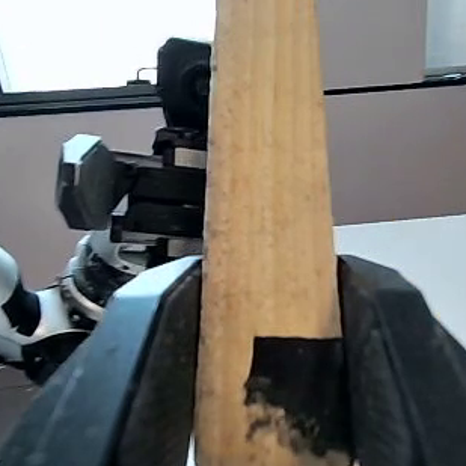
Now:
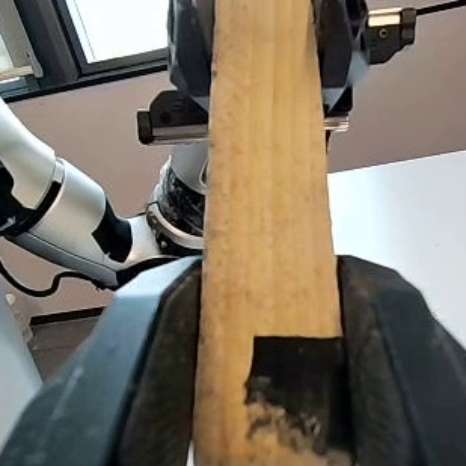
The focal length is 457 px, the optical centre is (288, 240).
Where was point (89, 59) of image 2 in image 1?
[5, 89]
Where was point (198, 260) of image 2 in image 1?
on the gripper
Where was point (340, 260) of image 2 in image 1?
on the gripper
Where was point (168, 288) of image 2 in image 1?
on the gripper
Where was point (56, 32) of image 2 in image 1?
out of view
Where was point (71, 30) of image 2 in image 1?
out of view
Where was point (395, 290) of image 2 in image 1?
on the gripper
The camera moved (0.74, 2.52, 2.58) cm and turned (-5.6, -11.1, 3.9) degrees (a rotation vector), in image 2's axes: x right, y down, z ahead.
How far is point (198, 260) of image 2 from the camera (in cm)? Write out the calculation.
In image 1: it moves with the camera, so can't triangulate
Depth by eye ≈ 9.6 cm
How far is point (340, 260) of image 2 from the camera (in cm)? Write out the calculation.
In image 1: it moves with the camera, so can't triangulate
Depth by eye ≈ 9.7 cm
